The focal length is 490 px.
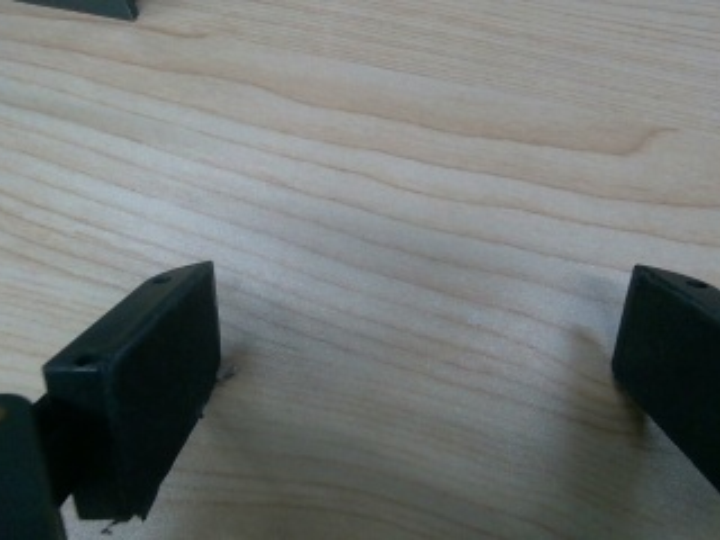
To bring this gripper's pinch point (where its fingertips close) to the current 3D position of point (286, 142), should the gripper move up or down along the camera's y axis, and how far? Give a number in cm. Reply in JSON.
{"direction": "up", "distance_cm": 3.9}

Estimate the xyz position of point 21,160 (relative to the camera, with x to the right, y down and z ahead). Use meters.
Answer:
(-0.087, -0.028, 0.126)

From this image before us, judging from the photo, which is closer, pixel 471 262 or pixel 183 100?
pixel 471 262

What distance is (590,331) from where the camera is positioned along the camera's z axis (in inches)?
4.14

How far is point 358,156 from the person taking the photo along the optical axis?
0.411ft

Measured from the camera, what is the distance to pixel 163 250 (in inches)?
4.46

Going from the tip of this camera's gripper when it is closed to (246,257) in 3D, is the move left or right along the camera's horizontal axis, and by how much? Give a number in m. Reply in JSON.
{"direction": "left", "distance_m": 0.037}

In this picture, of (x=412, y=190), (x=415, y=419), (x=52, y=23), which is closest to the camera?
(x=415, y=419)

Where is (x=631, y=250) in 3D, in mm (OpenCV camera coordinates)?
(64, -4, 113)

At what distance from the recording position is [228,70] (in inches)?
5.49

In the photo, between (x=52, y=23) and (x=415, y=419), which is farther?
(x=52, y=23)

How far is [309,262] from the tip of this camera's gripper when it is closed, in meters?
0.024

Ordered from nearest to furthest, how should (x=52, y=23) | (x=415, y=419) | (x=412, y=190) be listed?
(x=415, y=419)
(x=412, y=190)
(x=52, y=23)

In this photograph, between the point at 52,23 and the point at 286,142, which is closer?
the point at 286,142

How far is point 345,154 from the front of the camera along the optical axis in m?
0.126

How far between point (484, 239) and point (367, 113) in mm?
48

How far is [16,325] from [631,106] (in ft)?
0.529

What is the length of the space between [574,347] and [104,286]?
103 mm

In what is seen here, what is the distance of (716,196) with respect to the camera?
11.9 centimetres

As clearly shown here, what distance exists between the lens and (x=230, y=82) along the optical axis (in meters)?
0.137

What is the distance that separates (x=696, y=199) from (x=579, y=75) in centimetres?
4.7

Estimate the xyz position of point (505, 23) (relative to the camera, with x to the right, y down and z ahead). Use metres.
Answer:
(0.045, -0.076, 0.148)

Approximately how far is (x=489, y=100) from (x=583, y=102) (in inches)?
1.04

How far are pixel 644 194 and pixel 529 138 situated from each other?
0.032 meters

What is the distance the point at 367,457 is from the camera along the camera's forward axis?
0.093m

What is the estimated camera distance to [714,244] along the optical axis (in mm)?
114

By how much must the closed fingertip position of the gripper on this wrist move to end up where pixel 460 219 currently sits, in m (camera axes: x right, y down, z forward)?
(0.013, -0.019, 0.005)
